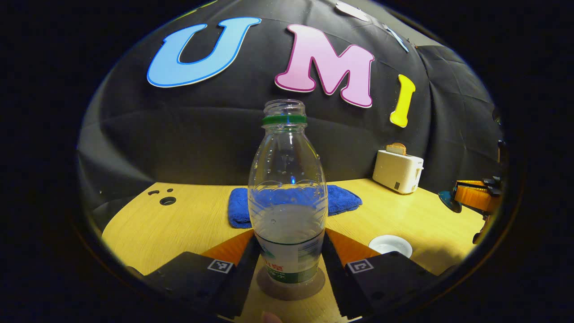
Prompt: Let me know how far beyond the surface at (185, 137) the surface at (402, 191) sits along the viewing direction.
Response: The range offset of the surface at (402, 191) beyond the surface at (185, 137) is 0.12 m.

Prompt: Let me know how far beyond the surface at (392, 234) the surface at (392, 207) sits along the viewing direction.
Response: The range offset of the surface at (392, 207) beyond the surface at (392, 234) is 0.12 m.

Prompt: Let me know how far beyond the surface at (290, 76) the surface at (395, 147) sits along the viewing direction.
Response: The range offset of the surface at (395, 147) beyond the surface at (290, 76) is 0.20 m.

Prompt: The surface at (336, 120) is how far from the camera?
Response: From the viewpoint of this photo, the surface at (336, 120) is 0.42 m away.

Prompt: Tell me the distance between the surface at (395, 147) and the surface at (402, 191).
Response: A string stretched from the surface at (395, 147) to the surface at (402, 191) would measure 0.22 m.

